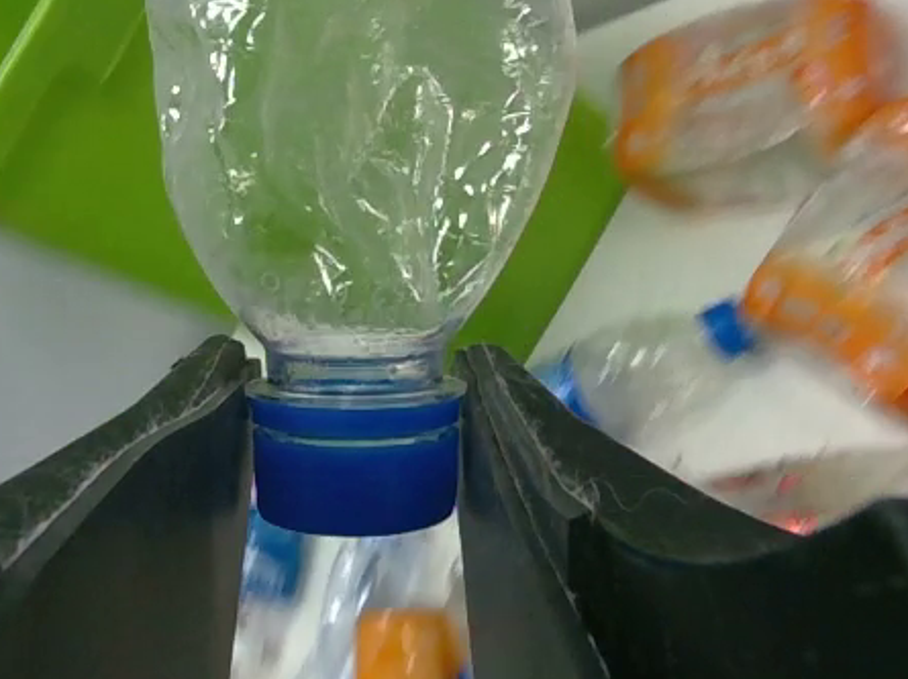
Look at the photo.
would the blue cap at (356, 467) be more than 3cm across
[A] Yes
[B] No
B
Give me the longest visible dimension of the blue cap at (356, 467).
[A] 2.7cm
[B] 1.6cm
A
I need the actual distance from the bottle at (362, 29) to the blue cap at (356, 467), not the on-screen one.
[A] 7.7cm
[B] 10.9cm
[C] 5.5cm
C
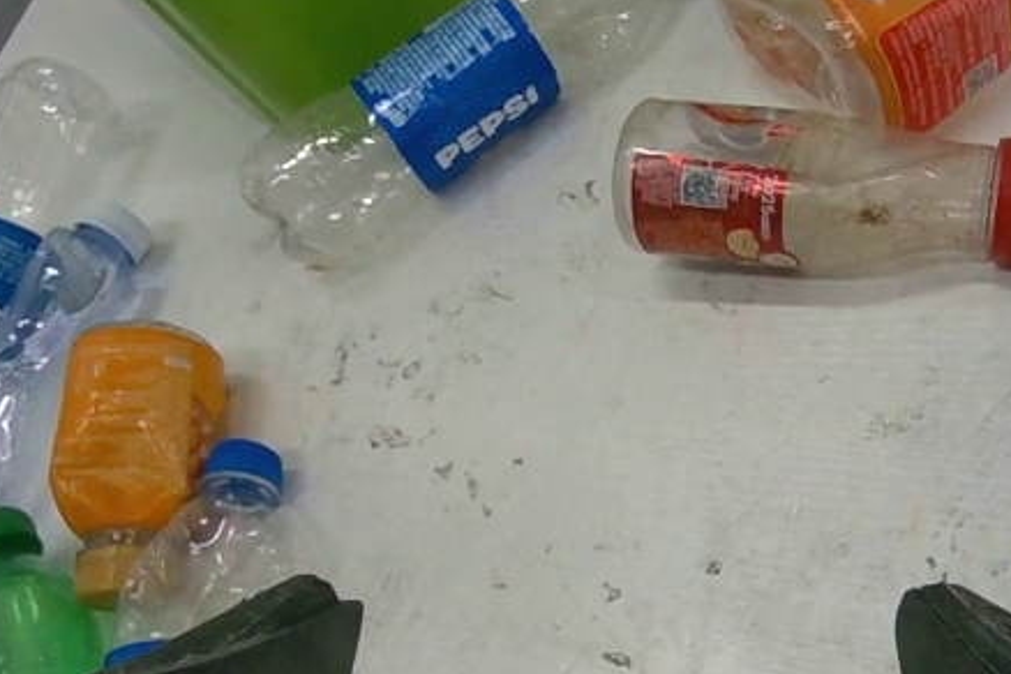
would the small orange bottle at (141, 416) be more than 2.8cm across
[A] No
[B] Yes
B
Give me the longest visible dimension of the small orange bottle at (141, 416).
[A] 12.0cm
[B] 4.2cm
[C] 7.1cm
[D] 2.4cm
A
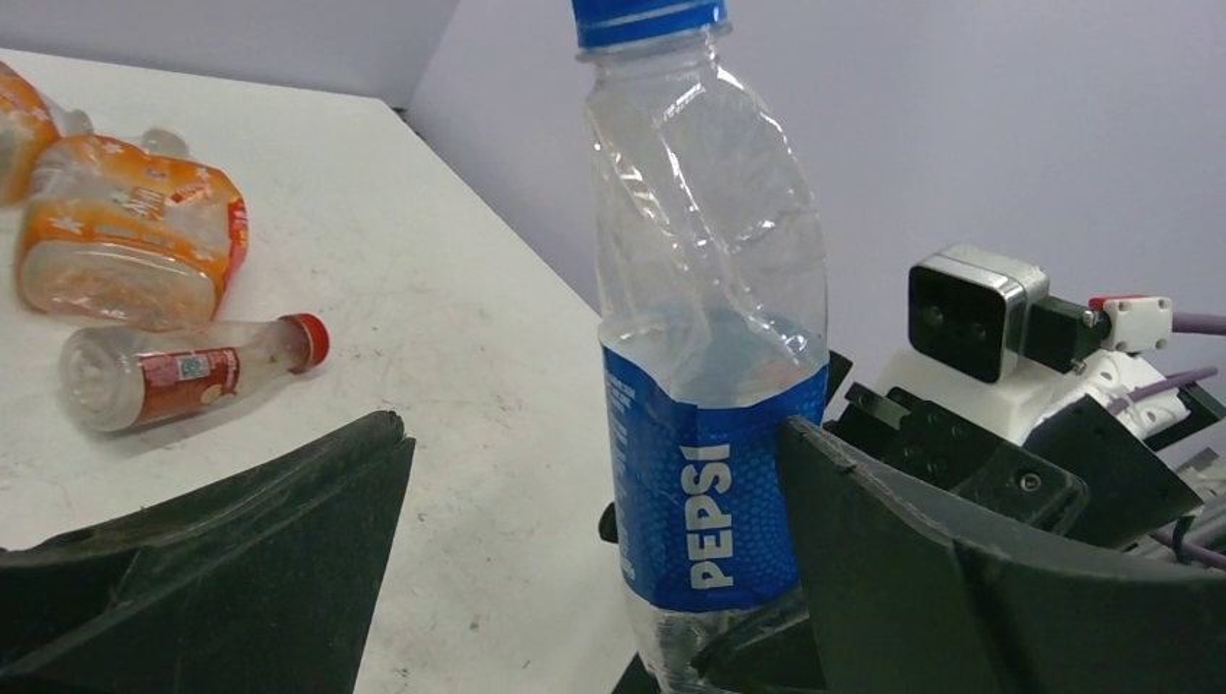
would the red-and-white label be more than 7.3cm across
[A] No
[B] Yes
A
